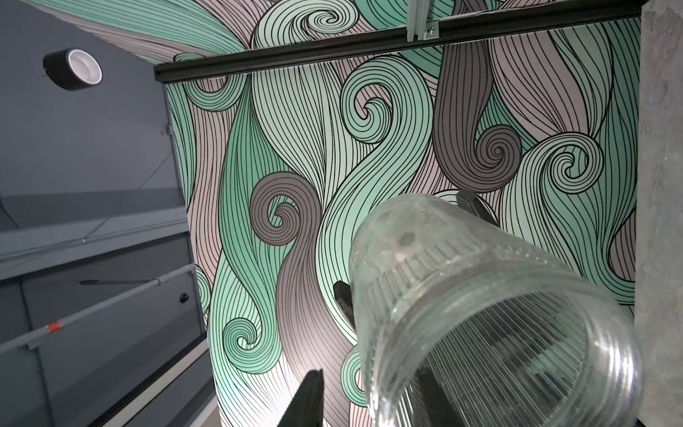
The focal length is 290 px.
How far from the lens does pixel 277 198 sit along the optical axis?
684mm

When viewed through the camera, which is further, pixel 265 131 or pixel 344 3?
pixel 265 131

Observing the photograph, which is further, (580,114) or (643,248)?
(580,114)

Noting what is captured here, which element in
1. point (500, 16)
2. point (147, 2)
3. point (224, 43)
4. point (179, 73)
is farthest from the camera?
point (179, 73)

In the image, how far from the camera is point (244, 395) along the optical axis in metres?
0.797

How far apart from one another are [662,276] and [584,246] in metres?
0.141

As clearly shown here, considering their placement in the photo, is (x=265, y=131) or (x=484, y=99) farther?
(x=265, y=131)

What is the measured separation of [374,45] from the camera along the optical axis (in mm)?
581

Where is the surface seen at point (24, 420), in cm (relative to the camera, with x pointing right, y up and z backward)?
(-189.4, -115.8, -185.7)

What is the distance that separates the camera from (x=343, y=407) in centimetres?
74.1

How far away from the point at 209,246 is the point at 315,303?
0.963 ft

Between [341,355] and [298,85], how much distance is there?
602mm

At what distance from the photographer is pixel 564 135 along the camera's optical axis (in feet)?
1.788

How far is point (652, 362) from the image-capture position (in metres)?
0.450

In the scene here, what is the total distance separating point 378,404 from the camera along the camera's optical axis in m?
0.086

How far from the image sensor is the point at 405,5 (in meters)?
0.493

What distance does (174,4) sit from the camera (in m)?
0.459

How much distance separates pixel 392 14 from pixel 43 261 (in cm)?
257.2

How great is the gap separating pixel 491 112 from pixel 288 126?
0.429 metres

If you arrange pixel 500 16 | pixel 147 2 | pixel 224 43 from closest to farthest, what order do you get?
pixel 147 2 < pixel 500 16 < pixel 224 43

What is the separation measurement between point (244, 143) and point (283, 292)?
34.3 cm

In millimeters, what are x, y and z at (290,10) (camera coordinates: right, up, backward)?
(-83, 314, -493)

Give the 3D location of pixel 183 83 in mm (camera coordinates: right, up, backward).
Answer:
(-352, 273, -683)
